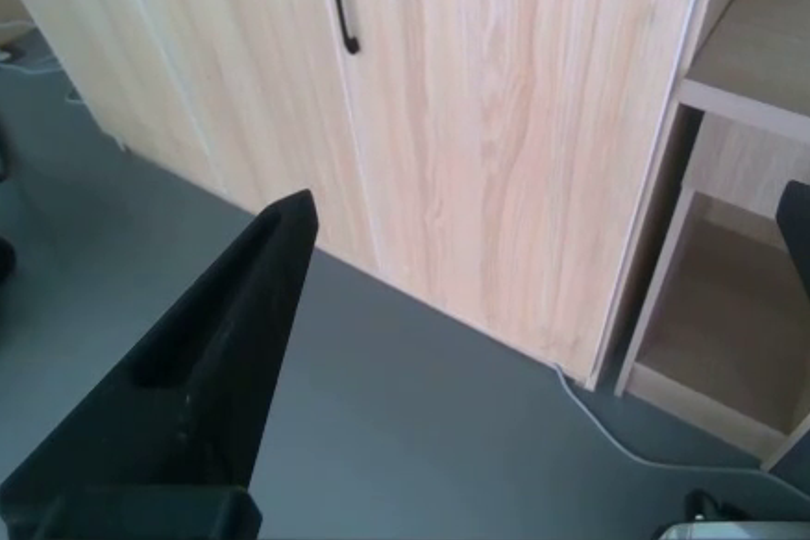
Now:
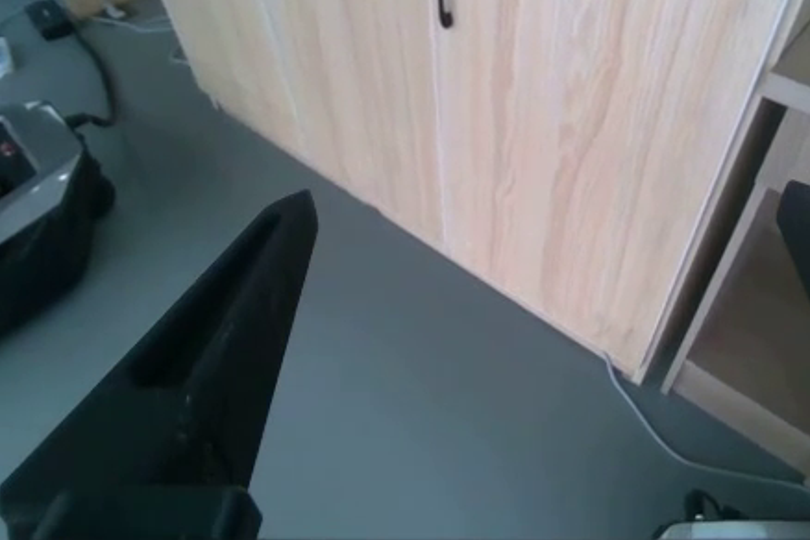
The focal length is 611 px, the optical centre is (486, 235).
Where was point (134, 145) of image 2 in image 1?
[33, 198]
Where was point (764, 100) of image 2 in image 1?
[681, 106]
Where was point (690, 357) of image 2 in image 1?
[639, 360]
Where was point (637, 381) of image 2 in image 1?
[590, 388]
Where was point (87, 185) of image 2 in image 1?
out of view
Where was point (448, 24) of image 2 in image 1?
[354, 50]
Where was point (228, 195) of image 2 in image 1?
[144, 242]
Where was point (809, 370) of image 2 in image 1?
[754, 357]
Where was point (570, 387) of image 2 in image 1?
[524, 403]
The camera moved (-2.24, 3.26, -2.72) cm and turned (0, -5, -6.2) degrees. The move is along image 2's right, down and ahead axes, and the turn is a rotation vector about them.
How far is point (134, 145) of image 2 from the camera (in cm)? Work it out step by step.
Same point in image 1: (33, 198)
Lens distortion: small
Without the rotation = (33, 198) rotated by (0, 5, 6.2) degrees = (117, 157)
Disparity in x = 117 − 134 = -17 px
Pixels from centre = 117 − 486 = -369 px
Depth = (focal length × move right − pixels from centre × move ahead) ÷ disparity = (611 × (-2.24) − (-369) × (-2.72)) ÷ (-17) = (-1368.64 − 1003.68) ÷ (-17) = -2372.32 ÷ (-17) = 139.5 cm
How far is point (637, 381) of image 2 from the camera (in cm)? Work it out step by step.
Same point in image 1: (590, 388)
Lens distortion: small
Without the rotation = (590, 388) rotated by (0, 5, 6.2) degrees = (628, 404)
Disparity in y = 404 − 381 = 23 px
Pixels from centre = 404 − 235 = 169 px
Depth = (focal length × move down − pixels from centre × move ahead) ÷ disparity = (611 × 3.26 − 169 × (-2.72)) ÷ 23 = (1991.86 − (-459.68)) ÷ 23 = 2451.54 ÷ 23 = 106.6 cm
